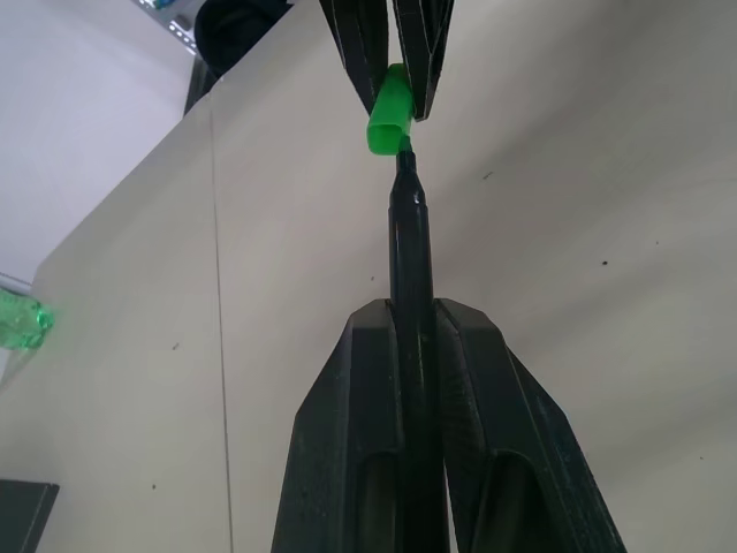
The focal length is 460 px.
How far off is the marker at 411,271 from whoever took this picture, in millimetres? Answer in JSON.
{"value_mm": 97}
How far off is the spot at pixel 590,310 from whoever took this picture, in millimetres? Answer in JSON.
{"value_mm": 162}
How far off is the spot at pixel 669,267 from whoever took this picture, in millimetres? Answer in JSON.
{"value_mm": 153}
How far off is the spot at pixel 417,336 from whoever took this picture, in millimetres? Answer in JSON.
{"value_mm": 87}
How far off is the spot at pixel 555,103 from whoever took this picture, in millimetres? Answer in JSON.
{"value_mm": 215}
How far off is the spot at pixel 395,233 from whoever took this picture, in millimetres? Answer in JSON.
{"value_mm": 102}
